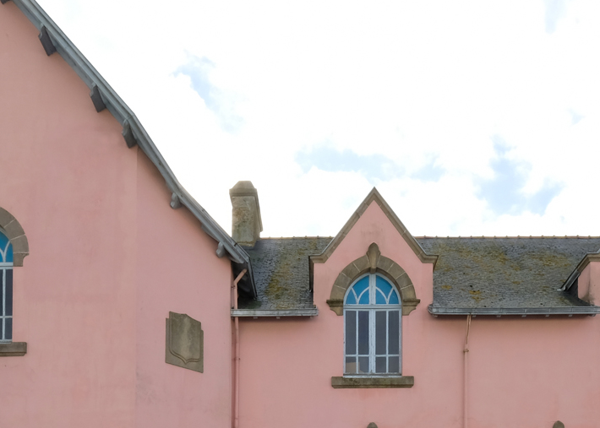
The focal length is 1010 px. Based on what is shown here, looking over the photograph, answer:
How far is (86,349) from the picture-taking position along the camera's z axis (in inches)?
641

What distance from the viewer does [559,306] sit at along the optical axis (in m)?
17.9

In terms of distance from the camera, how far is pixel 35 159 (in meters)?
16.9

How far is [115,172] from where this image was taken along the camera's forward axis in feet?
55.1

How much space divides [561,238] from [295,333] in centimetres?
679

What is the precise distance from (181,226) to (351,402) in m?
4.36

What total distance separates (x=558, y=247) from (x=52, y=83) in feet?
35.1

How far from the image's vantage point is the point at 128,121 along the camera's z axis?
54.2 feet

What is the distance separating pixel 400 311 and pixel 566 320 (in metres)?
3.03

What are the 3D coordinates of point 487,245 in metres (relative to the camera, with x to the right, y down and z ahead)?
(3.95, 0.66, 21.11)

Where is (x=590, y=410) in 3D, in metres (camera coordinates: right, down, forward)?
(5.24, 3.55, 17.80)

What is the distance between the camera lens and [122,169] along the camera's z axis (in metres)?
16.8

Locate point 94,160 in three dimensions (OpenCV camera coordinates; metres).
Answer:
(-3.35, -0.86, 16.83)

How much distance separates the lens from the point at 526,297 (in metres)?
18.5

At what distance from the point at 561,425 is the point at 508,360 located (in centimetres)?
149

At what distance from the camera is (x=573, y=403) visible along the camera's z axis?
17.8 m

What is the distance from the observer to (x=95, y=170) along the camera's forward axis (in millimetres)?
16801

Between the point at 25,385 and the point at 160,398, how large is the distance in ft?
6.98
